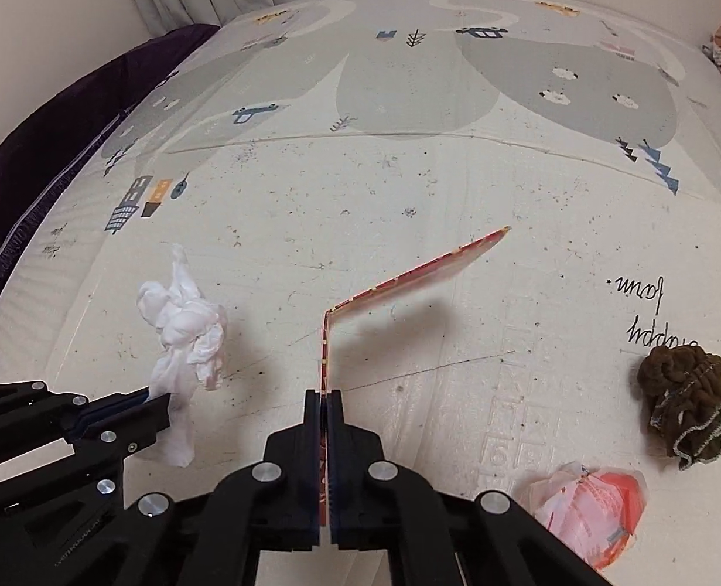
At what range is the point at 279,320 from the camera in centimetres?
28.3

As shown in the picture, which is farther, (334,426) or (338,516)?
(334,426)

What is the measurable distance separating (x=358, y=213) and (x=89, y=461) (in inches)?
10.89

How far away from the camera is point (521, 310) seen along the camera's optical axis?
0.25m

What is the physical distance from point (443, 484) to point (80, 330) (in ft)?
1.34

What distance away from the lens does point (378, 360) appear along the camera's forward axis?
0.25 m

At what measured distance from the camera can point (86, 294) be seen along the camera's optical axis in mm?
351

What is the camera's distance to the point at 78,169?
62.3 cm

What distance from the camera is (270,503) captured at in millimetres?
70

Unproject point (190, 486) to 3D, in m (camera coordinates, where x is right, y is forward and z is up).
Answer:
(-0.128, 0.227, -0.149)

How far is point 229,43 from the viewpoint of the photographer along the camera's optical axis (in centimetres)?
75.1

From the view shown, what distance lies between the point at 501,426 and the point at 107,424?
0.23 metres

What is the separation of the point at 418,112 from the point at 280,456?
0.40 meters

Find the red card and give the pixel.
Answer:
[414, 280]

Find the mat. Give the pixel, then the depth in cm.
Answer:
(438, 109), 37.5 cm

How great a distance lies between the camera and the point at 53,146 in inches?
21.76

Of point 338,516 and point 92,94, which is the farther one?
point 92,94

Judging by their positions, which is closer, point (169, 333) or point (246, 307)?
point (169, 333)

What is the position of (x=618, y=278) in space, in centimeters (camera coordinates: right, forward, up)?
(21.5, 24.3, 1.5)
